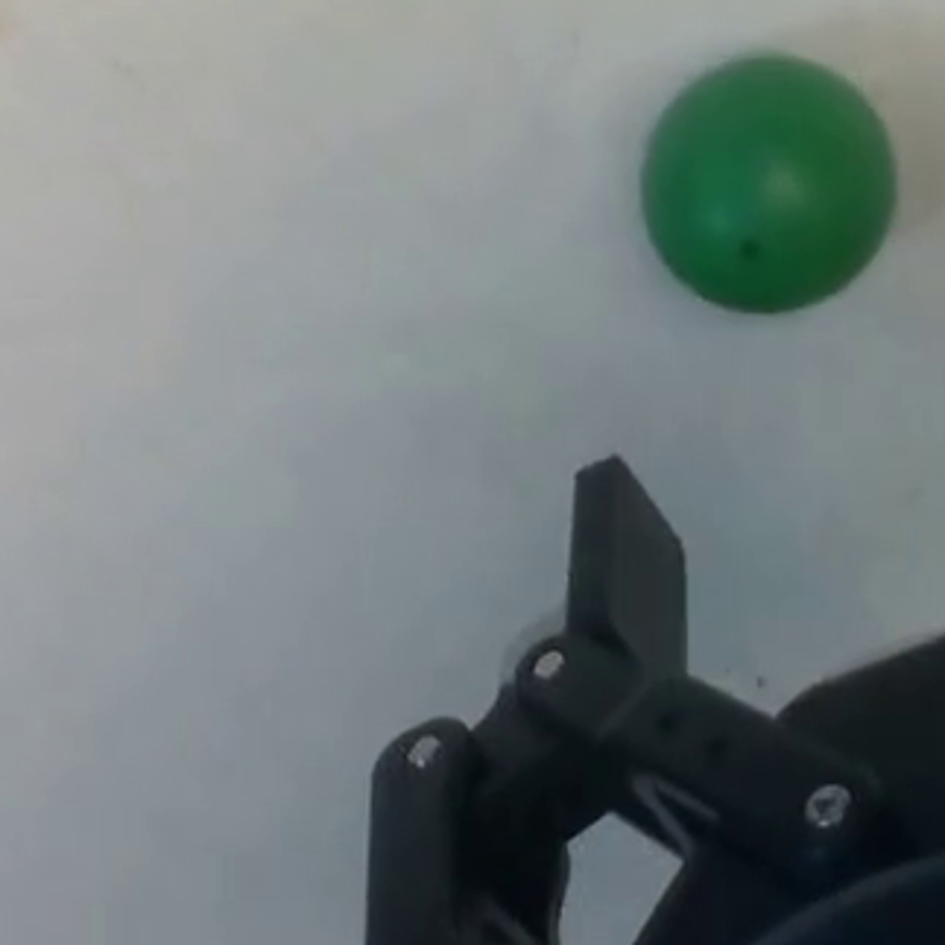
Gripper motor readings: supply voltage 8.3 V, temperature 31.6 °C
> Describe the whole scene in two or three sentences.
A smooth green ball with a small dark hole rests on a plain, pale surface near the upper right. Black jointed gripper parts with metal screws reach in from the bottom of the view.
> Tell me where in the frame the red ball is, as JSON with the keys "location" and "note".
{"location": "upper right", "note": "The ball is green, not red."}
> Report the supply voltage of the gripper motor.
The gripper motor's supply voltage is 8.3 V.
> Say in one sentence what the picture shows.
The picture shows a green ball on a pale surface, with part of a black robotic gripper below it.
> I'd like the distance from the camera to the small green ball at 767,182. Answer in m. Leave out the unit.
0.286
> Edge to edge, how wide is the small green ball at 767,182 in m? Leave out the unit.
0.042
